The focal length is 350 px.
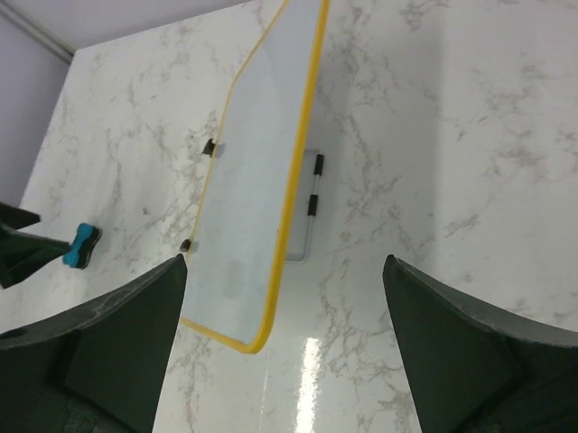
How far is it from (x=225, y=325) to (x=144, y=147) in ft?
1.438

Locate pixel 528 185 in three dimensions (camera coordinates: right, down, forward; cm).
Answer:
(24.4, -3.2, 35.4)

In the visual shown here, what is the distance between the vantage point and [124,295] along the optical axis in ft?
0.334

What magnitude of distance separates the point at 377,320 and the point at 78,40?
857 millimetres

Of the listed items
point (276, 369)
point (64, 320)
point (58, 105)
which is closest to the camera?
point (64, 320)

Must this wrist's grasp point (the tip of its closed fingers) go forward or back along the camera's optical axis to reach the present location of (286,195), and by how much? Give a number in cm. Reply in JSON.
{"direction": "forward", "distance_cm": 7.8}

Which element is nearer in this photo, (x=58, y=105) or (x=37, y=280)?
(x=37, y=280)

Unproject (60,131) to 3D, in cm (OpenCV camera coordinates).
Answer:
(-47.1, -17.9, 72.4)

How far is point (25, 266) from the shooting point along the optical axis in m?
0.423

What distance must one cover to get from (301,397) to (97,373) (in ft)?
1.116

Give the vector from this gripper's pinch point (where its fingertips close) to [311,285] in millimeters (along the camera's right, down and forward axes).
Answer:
(30, 59, 263)

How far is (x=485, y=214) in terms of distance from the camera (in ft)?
1.185

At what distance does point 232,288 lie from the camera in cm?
27.5

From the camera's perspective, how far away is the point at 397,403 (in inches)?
13.40

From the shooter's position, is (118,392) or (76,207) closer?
(118,392)

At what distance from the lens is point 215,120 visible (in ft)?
1.820

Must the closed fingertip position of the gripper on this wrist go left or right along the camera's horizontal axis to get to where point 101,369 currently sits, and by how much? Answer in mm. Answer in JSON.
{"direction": "left", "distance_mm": 42}

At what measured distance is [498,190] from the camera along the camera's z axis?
36.3 cm

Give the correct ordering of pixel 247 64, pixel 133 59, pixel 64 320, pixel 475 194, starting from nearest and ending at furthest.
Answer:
1. pixel 64 320
2. pixel 475 194
3. pixel 247 64
4. pixel 133 59

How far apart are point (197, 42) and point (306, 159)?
0.348 meters

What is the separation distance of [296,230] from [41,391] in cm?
38.2

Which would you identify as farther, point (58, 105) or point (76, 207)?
point (58, 105)

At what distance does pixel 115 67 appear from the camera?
2.347 feet

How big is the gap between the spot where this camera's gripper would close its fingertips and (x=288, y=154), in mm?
112

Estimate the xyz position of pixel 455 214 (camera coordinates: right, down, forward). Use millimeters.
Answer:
(179, -3, 373)

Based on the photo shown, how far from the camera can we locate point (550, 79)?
376mm

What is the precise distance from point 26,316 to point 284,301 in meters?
0.474
